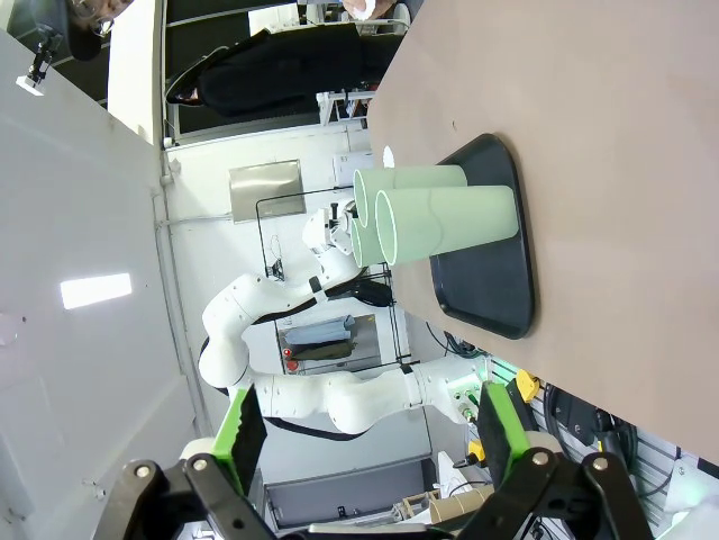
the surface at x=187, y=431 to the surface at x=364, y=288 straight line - 8 ft.
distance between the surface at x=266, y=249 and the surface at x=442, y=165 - 13 ft.
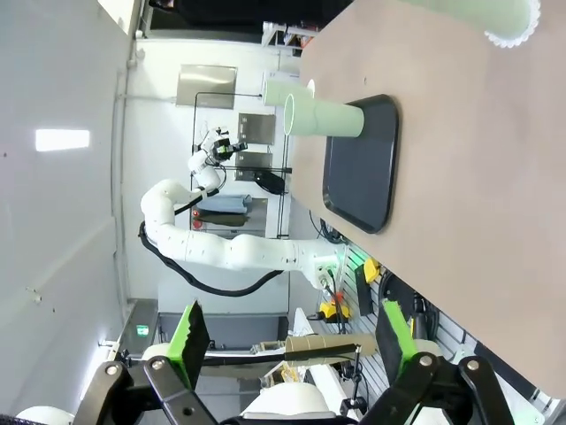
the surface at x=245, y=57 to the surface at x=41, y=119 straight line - 10 ft.
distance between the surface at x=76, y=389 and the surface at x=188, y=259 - 9 ft.
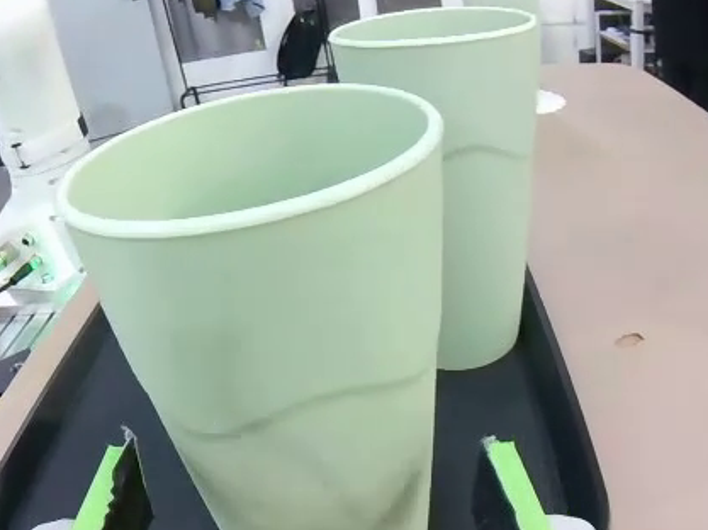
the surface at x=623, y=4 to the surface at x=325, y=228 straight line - 10 ft.
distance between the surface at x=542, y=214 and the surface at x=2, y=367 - 2 ft.
